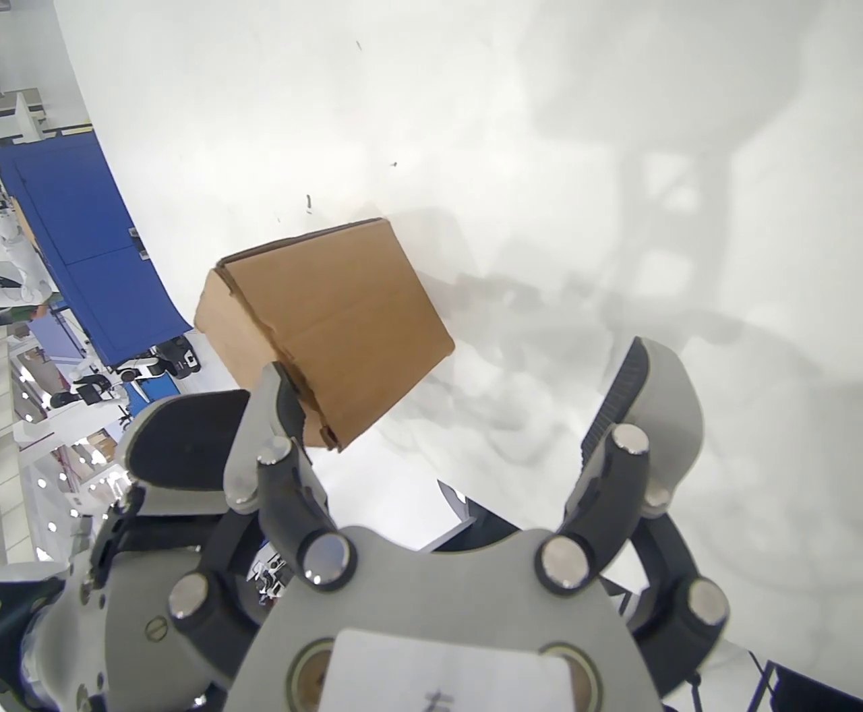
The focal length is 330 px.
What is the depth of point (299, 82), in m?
0.15
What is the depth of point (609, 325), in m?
0.12
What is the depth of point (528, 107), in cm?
10.3
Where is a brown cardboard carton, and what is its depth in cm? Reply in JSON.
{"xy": [337, 305], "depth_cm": 13.1}
